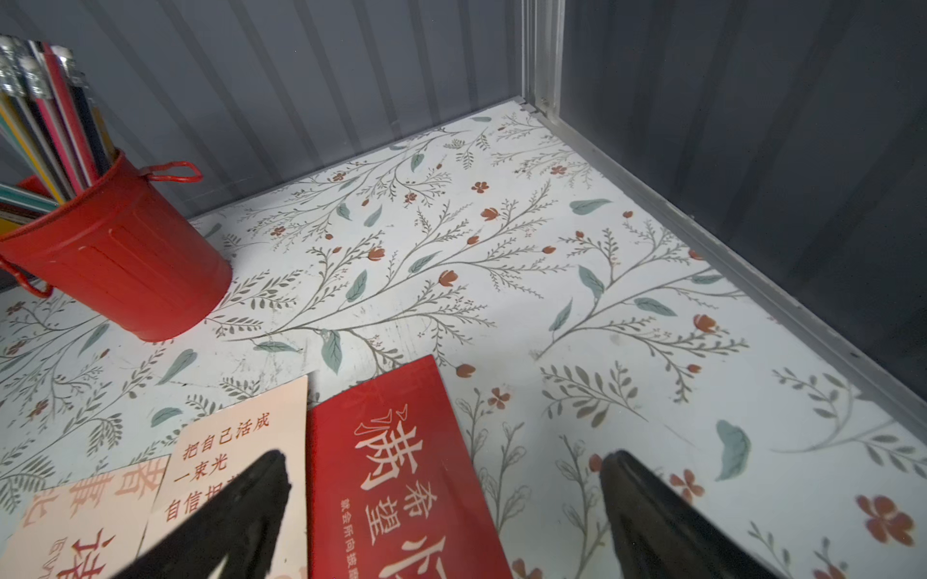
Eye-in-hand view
Gripper-to-peach card at (78, 533) alignment offset, please. (Unit: mm) -> 215 mm to the left and 116 mm down to line up with the peach card at (78, 533).
how far should the hand go to the side and up or down to be in front of the red pencil cup
(Unit: mm) -> Translate 229 mm to the left and 10 mm up.
Left or right of the gripper: the red postcard at (400, 513)? -> Left, judging by the image.
What's the approach-axis offset to the peach card at (78, 533) from the fingertips (mm)? -> 43 mm.
